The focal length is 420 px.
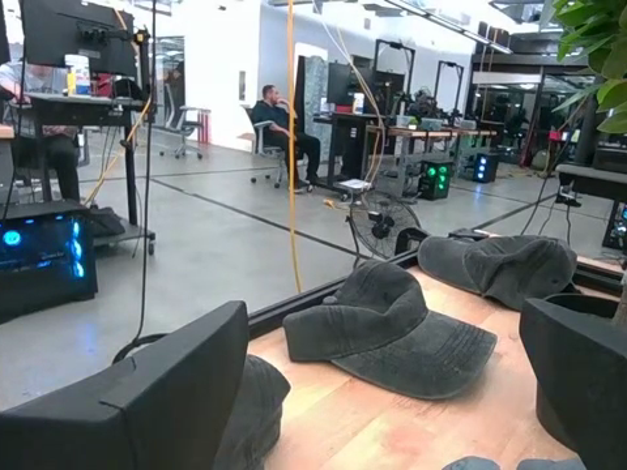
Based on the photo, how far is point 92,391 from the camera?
6.5 cm

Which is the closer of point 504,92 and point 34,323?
point 34,323

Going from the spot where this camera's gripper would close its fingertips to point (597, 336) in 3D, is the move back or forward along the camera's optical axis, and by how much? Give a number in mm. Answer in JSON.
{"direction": "back", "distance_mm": 33}

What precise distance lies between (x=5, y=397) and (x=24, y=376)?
113mm

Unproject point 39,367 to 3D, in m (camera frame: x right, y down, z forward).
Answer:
(-1.031, 0.502, 1.650)

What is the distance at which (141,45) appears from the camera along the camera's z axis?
2.40 meters

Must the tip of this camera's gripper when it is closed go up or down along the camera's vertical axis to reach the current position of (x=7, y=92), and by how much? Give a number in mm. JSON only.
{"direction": "up", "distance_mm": 727}

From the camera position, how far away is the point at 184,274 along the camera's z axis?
249.0 cm

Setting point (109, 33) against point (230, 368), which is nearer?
point (230, 368)

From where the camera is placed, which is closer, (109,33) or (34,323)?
(34,323)

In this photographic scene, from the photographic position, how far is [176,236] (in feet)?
10.07

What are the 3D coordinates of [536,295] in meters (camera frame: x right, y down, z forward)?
(0.300, 0.082, 0.548)

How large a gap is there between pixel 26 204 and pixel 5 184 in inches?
7.94

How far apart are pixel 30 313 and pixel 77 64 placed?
4.172 ft

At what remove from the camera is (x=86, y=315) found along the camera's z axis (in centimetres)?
202.6

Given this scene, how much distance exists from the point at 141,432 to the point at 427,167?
4.72 meters

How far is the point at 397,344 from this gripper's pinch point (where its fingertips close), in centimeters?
30.2

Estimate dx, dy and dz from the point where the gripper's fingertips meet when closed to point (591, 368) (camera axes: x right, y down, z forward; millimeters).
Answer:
(35, 5, -32)

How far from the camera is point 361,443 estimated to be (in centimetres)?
30.6

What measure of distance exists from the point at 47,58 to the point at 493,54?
488.5cm

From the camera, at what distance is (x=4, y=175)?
7.100 ft

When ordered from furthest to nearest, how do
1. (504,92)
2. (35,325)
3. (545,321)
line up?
1. (504,92)
2. (35,325)
3. (545,321)

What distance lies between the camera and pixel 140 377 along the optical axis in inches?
2.70

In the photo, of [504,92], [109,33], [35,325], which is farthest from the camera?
[504,92]

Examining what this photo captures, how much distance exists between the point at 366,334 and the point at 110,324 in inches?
73.39

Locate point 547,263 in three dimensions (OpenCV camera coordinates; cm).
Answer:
(31.8, 3.8, 55.2)

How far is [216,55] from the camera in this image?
5.49 metres
